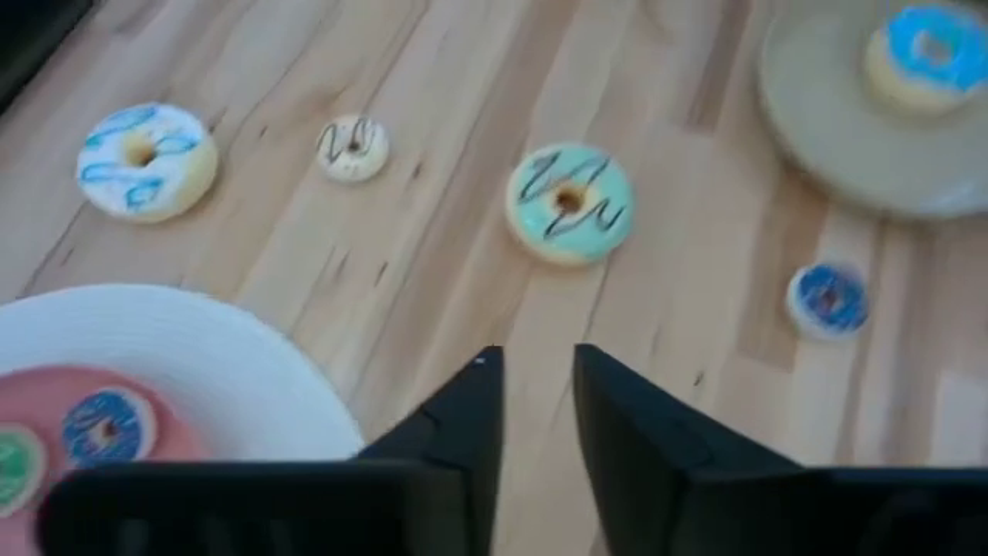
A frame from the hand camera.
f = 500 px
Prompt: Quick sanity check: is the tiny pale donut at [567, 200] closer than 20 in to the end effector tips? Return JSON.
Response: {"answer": true}

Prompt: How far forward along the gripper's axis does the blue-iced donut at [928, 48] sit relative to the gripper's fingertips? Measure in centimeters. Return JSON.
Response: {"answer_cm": 29.5}

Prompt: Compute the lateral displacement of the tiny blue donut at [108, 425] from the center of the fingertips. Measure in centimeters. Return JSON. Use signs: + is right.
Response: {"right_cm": -22.5}

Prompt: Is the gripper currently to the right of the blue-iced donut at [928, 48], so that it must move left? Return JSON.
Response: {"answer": false}

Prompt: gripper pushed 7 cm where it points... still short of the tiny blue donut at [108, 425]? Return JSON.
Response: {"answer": true}

